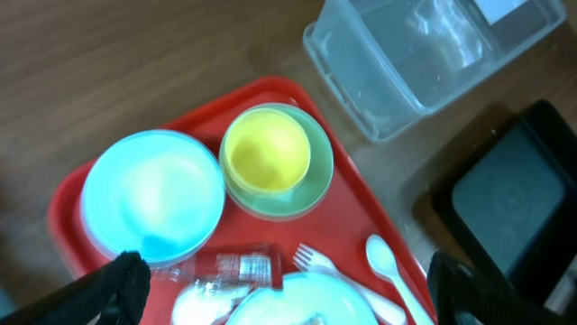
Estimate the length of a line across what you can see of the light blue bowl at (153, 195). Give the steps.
Physical size ~ 11.7 cm
Edges: (85, 180), (220, 212)
Size in pixels = sqrt((220 - 85)**2 + (212 - 180)**2) = 139 px
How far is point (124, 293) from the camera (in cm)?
8.2
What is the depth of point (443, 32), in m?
0.47
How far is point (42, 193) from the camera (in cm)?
28.0
